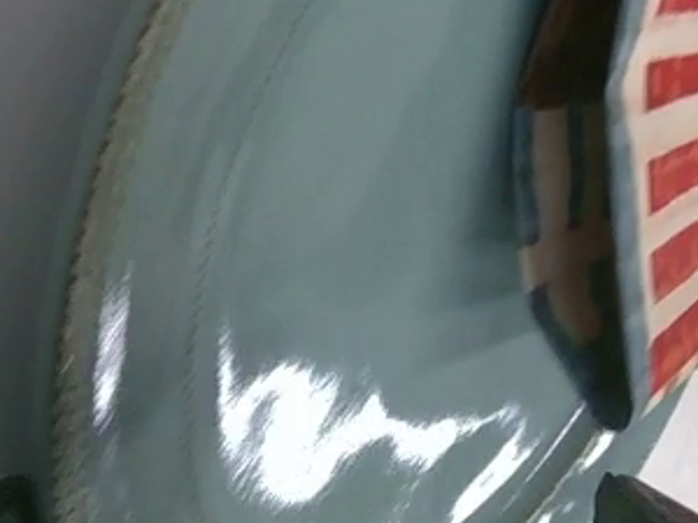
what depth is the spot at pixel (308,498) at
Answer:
approx. 19.0 centimeters
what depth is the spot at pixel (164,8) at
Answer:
approx. 12.2 centimeters
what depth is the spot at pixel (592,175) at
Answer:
approx. 20.0 centimeters
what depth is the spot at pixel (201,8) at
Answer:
approx. 12.8 centimeters
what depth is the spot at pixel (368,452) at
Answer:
approx. 20.0 centimeters
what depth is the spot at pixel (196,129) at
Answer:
approx. 13.4 centimeters
